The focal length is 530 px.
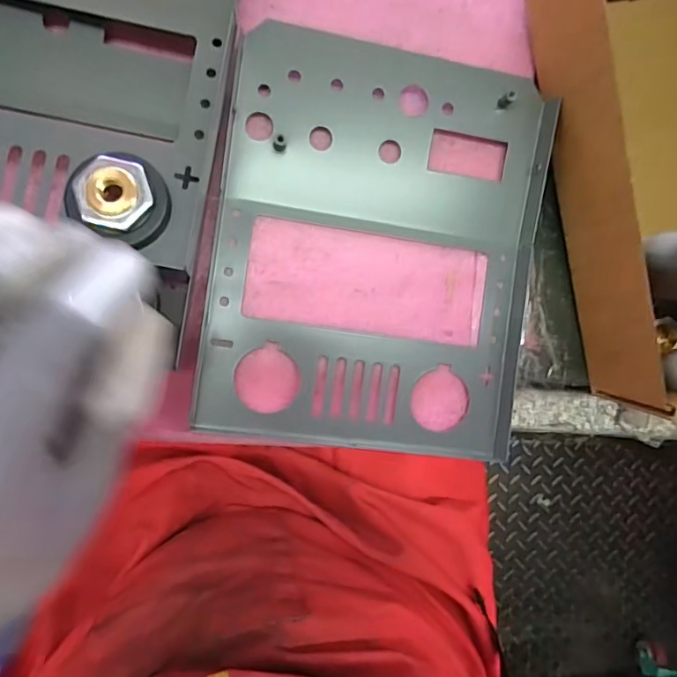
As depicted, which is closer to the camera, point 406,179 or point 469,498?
point 406,179

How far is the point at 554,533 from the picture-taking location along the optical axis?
109.5 cm

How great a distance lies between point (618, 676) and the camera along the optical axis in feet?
3.63

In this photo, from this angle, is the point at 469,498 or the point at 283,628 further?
the point at 469,498

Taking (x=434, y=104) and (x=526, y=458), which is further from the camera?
(x=526, y=458)

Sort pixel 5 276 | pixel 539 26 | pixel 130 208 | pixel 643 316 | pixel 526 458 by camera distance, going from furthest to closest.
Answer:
pixel 526 458, pixel 539 26, pixel 643 316, pixel 130 208, pixel 5 276

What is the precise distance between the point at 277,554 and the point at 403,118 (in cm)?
29.6

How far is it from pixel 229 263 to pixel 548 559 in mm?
1093

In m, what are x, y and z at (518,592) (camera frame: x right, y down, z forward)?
(0.370, 0.522, 1.087)

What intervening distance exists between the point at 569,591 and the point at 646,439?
3.241 feet

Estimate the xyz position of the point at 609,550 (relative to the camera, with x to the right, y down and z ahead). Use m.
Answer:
(0.573, 0.448, 1.118)

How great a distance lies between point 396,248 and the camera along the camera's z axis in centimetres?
26.3

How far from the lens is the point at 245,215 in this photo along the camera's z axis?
0.822 feet

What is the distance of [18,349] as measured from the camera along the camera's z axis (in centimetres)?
13.8

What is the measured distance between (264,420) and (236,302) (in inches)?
2.26

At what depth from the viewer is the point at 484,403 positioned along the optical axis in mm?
268

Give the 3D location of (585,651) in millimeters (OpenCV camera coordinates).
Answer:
(518, 656, 1108)

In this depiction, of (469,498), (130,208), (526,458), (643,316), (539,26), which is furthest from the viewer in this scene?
(526,458)

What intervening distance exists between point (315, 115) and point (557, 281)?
0.15m

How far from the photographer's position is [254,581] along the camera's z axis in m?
0.35

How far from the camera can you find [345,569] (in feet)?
1.22

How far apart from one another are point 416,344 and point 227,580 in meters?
0.22

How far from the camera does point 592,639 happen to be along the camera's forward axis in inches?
43.78
